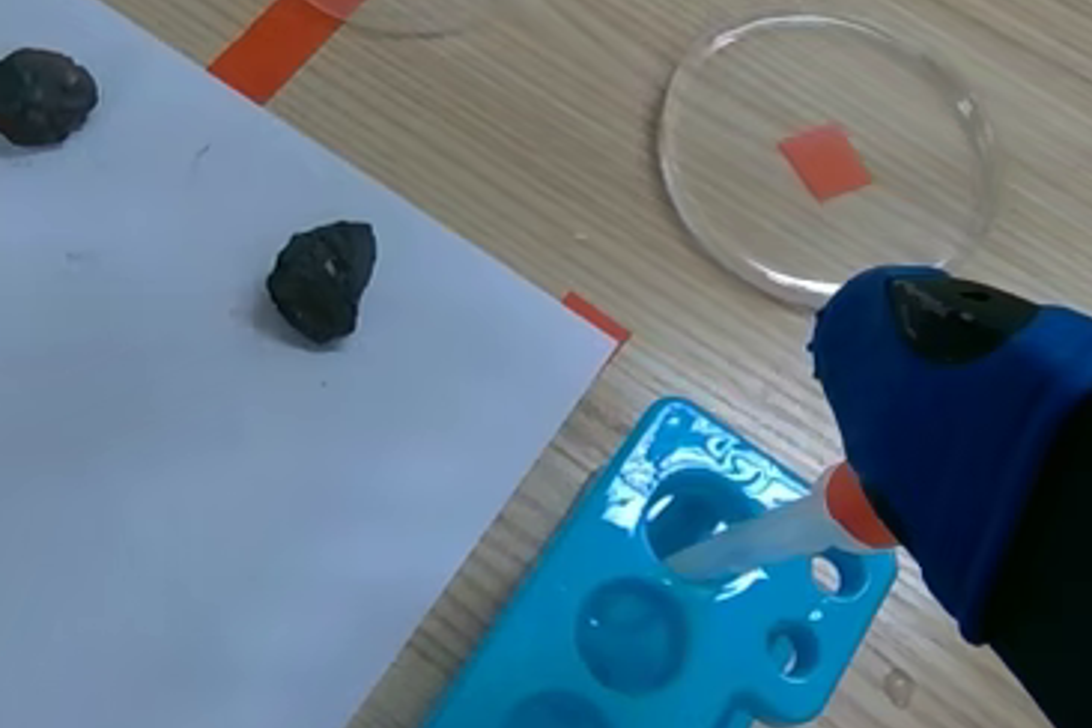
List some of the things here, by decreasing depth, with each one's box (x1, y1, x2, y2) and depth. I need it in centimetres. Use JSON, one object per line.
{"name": "clear petri dish", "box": [659, 15, 1000, 307], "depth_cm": 31.8}
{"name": "black rock", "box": [266, 221, 376, 346], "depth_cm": 27.2}

